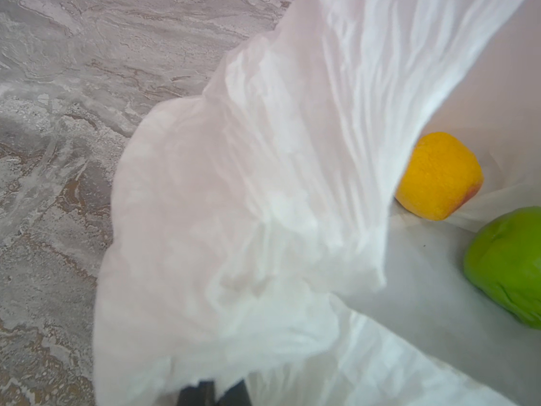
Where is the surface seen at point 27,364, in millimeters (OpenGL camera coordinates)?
(-157, -98, -194)

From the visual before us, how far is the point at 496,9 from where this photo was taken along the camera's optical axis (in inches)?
3.23

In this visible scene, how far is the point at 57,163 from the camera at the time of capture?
0.867 feet

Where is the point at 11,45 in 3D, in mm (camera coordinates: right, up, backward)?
(-305, 173, -320)

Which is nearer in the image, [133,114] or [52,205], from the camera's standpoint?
[52,205]

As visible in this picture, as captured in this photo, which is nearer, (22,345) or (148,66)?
(22,345)

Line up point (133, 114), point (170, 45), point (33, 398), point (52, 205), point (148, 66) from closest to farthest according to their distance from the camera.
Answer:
point (33, 398), point (52, 205), point (133, 114), point (148, 66), point (170, 45)

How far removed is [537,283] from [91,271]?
0.29 metres

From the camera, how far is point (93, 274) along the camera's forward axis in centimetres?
22.9

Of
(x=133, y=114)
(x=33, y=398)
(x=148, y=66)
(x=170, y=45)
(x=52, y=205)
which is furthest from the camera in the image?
(x=170, y=45)

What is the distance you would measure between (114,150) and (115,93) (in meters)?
0.07

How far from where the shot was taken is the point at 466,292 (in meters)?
0.27

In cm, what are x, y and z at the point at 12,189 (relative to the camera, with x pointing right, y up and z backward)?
(-22.0, 1.0, -24.2)

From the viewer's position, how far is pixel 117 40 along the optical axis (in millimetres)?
363

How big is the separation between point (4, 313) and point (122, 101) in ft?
0.68

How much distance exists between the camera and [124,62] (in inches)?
13.65

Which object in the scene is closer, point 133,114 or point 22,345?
point 22,345

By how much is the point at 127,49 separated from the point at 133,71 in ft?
0.14

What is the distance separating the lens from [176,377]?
7.5 centimetres

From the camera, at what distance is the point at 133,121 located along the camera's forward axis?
30.7 cm

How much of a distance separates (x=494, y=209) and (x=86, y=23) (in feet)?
1.55

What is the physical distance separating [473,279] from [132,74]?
0.36 meters

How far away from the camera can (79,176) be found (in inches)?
10.37
